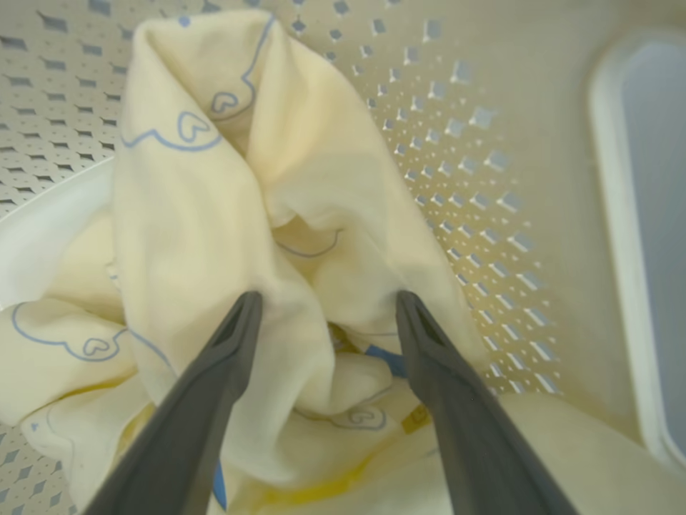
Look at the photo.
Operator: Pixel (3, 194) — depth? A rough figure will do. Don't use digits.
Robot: one hundred fifty-two millimetres
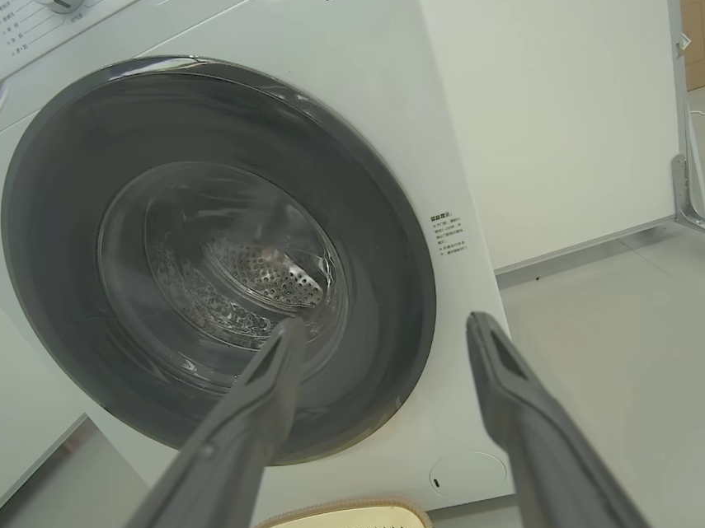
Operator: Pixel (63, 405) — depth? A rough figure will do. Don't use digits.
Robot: one thousand two hundred eighty-nine millimetres
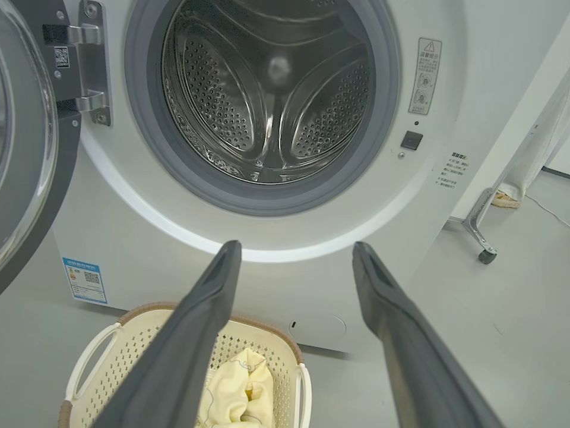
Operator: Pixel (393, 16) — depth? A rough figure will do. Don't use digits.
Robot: two hundred ninety-nine millimetres
